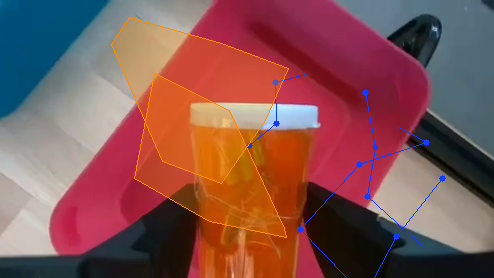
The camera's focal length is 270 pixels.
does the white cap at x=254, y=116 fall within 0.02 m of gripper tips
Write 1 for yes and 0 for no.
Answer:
0
